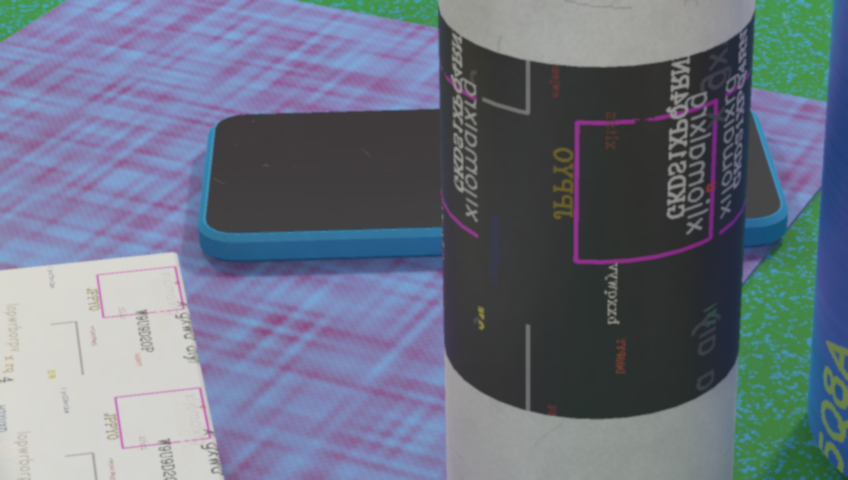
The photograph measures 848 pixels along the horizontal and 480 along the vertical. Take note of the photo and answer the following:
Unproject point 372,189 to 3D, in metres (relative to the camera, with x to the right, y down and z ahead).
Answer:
(-0.013, -0.013, 0.644)

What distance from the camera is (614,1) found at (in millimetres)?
446

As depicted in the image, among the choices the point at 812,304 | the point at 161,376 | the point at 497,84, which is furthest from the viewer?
the point at 812,304

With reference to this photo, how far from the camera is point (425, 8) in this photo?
2.523 ft

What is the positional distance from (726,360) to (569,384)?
35 mm

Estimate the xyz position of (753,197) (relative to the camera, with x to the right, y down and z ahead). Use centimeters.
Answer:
(8.3, -1.1, 63.6)

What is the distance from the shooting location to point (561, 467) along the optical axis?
49.5 centimetres

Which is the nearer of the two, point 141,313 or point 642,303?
point 642,303

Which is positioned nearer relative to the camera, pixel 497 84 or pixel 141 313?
pixel 497 84

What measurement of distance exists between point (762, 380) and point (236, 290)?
0.430ft

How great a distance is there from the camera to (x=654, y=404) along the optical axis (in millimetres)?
489

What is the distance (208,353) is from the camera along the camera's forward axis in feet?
1.94

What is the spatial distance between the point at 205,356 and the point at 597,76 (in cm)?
16.9

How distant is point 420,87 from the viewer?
71.7cm

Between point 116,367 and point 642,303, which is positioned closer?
point 642,303

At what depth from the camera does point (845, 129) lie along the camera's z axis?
503 mm

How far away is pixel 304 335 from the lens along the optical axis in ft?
1.96

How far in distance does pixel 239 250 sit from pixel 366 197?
37 mm

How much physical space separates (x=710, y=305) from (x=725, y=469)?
0.146ft

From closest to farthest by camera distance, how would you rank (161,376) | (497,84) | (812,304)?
(497,84) → (161,376) → (812,304)

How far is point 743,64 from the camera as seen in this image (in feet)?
1.54

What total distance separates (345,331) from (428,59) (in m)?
0.16

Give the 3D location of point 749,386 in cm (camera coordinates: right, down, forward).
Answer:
(7.4, 3.3, 57.5)
